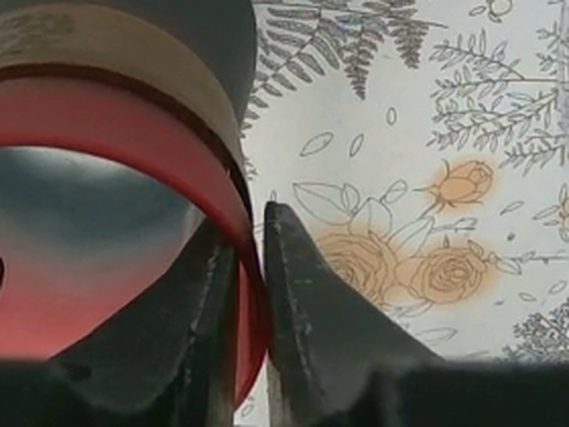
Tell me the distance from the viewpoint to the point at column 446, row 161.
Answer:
27.5 centimetres
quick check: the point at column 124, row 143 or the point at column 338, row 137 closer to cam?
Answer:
the point at column 124, row 143
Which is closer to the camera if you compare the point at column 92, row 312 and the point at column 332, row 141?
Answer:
the point at column 92, row 312
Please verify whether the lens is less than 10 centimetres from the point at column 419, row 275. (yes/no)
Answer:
no
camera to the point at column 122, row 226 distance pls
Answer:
18.0 centimetres
